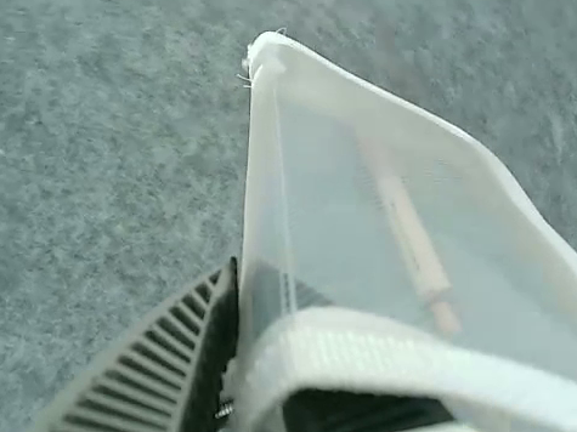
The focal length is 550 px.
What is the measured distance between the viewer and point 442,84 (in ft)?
0.950

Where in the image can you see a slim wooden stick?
(413,243)

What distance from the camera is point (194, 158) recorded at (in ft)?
0.814

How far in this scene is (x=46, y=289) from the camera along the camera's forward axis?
231 millimetres

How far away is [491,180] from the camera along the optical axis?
29.4 centimetres

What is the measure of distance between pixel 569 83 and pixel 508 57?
0.042 metres

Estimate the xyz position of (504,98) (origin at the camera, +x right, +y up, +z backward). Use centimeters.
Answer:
(11.9, 6.4, -30.0)

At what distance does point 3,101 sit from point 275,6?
12.8cm

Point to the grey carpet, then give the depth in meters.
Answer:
(55, 104), 0.235 meters

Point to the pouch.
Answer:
(396, 191)

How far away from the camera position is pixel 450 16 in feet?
0.963

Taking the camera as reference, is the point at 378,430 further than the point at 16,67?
No

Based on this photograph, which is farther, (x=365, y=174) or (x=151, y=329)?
(x=365, y=174)

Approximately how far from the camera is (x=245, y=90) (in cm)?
25.6

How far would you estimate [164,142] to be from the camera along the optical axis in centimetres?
24.5

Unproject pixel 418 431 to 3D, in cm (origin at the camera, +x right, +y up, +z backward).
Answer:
(1.9, -3.2, -8.2)

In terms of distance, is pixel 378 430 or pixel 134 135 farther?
pixel 134 135

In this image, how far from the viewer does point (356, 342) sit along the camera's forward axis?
9.5 cm

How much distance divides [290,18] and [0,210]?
15.6cm

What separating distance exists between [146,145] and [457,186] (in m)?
0.157
